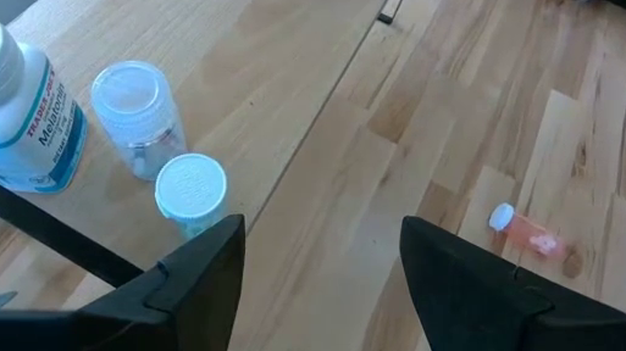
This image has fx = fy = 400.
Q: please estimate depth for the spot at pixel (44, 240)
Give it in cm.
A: About 15.4 centimeters
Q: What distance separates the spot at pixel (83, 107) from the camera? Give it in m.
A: About 0.217 meters
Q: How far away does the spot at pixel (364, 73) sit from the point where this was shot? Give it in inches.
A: About 17.5 inches
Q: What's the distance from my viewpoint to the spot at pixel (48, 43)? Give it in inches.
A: About 9.1 inches
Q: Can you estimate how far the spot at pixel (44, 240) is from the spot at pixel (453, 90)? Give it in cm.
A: About 41.9 centimeters
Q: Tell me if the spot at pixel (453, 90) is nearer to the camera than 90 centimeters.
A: Yes
